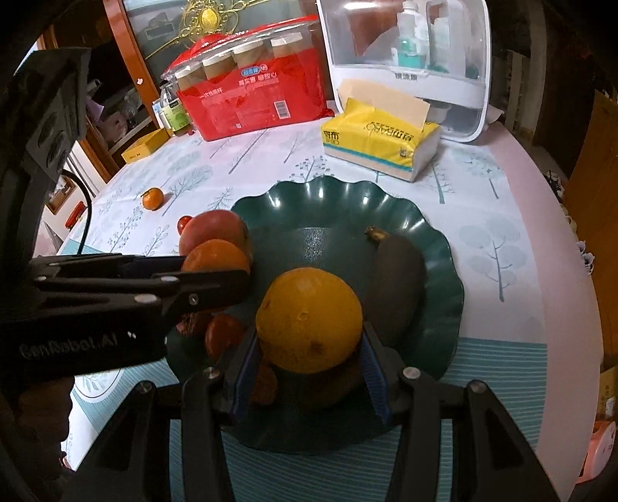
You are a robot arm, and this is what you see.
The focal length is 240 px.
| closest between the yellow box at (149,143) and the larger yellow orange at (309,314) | larger yellow orange |
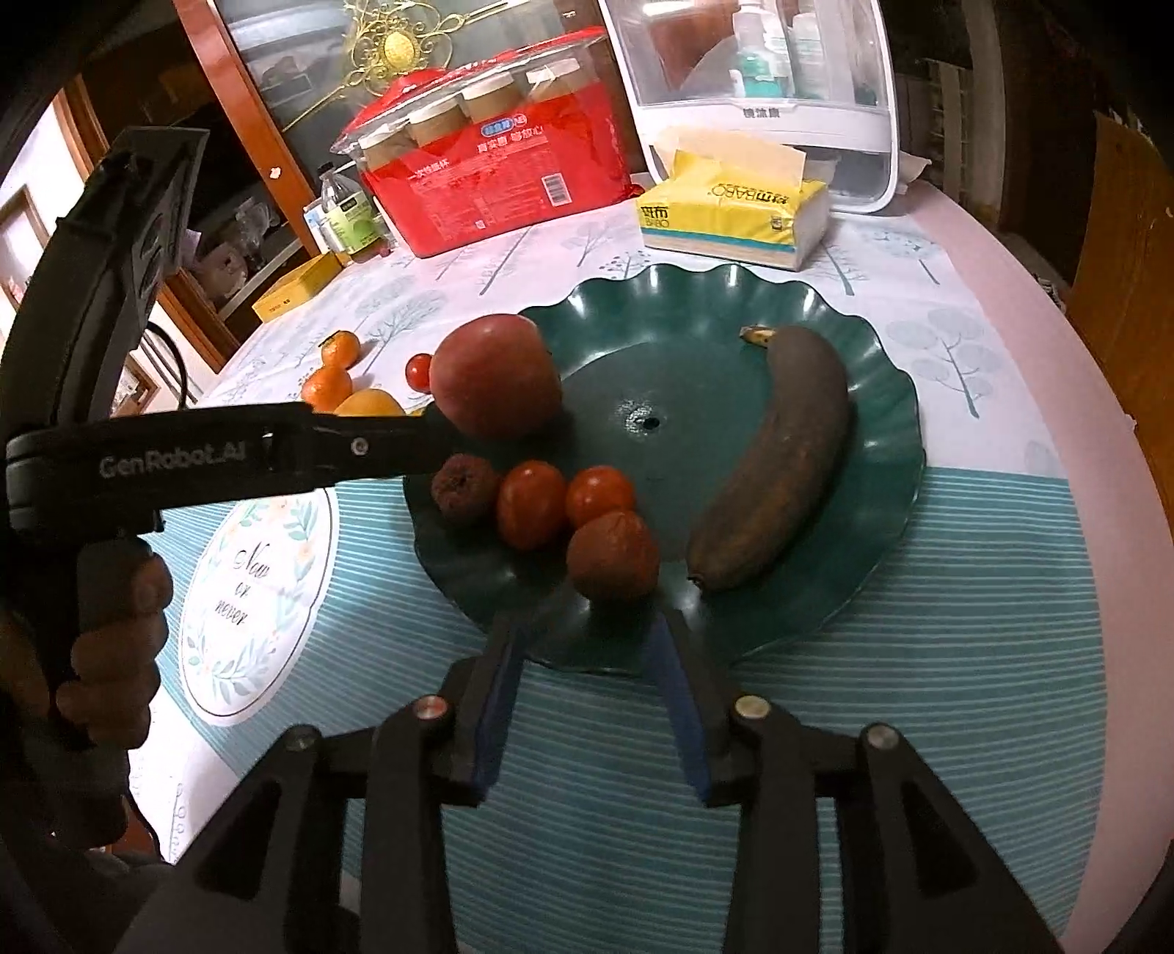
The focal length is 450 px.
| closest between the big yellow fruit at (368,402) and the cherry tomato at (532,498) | cherry tomato |
